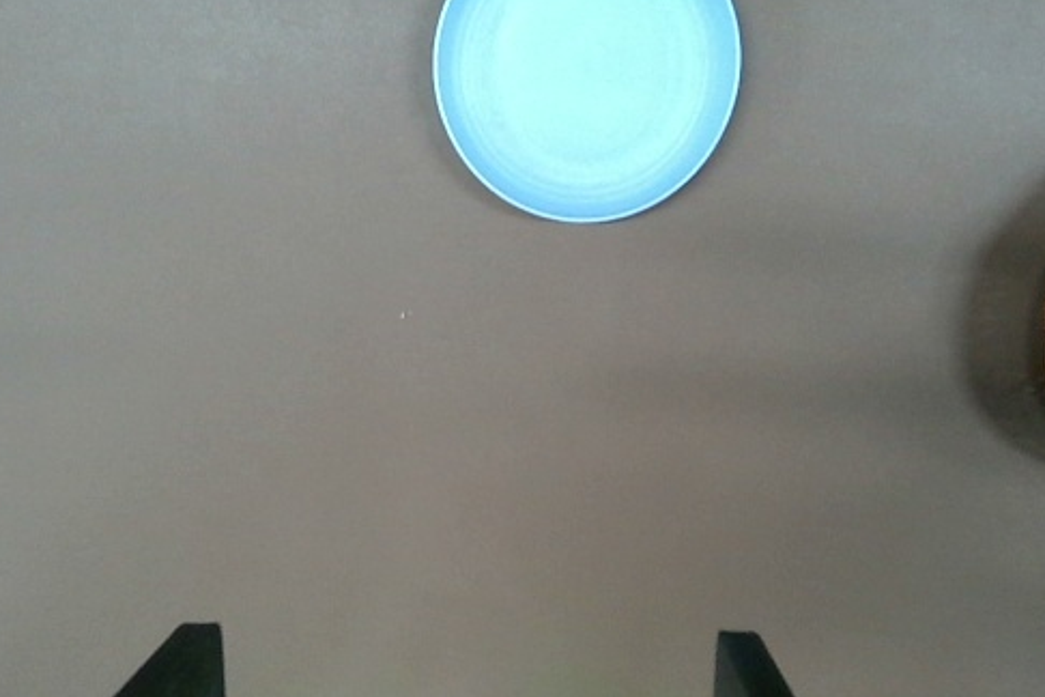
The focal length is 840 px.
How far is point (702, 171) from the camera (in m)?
0.58
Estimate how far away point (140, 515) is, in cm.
66.9
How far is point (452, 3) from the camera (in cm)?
53.3
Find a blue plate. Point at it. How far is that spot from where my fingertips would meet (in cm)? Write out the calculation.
Where the fingertips would meet: pixel (470, 679), depth ≈ 16.4 cm
Blue plate: pixel (590, 33), depth ≈ 54.8 cm
Ahead = object depth − fingertip depth = 54.8 − 16.4 = 38.4 cm
Right of the fingertips ≈ 5.5 cm
Down from the fingertips ≈ -28.0 cm
Distance = √(ahead² + right² + down²) = √(38.4² + 5.5² + (-28.0)²) = 47.8 cm
